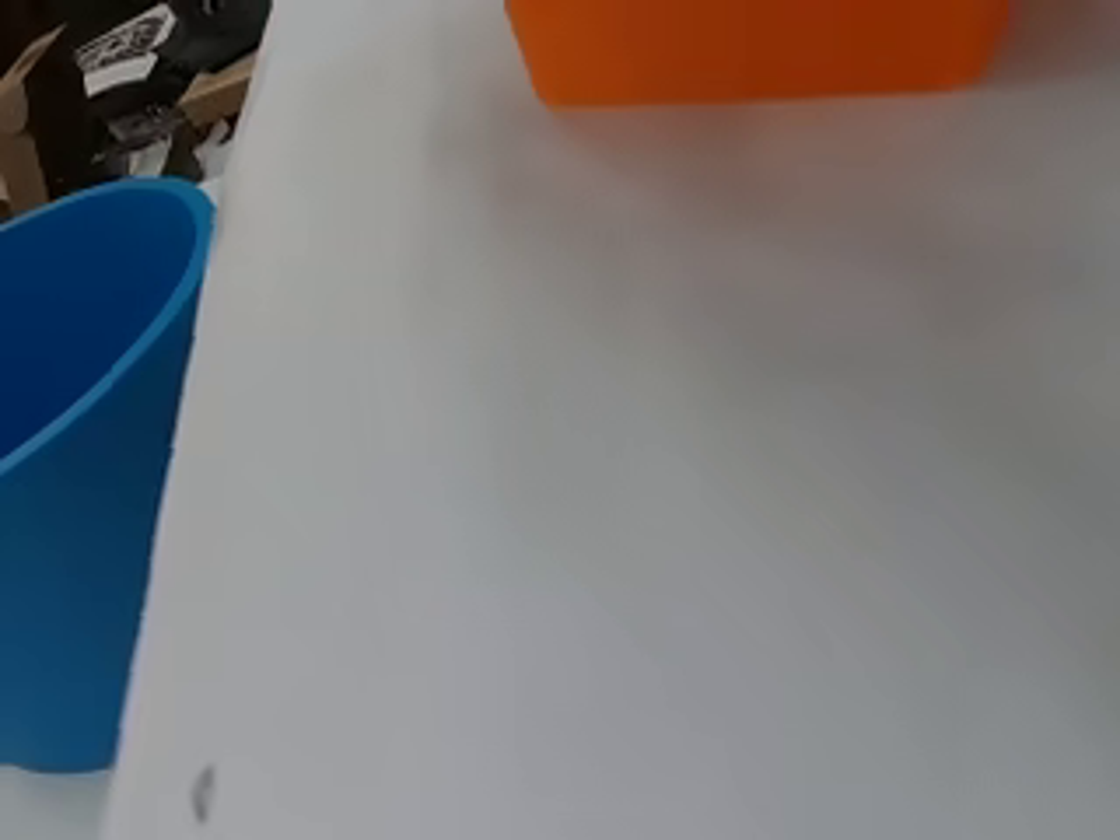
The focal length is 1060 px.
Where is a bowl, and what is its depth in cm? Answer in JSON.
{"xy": [82, 474], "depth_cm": 26.7}
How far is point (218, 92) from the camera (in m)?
1.106
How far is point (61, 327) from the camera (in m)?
0.399
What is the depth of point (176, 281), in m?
0.387
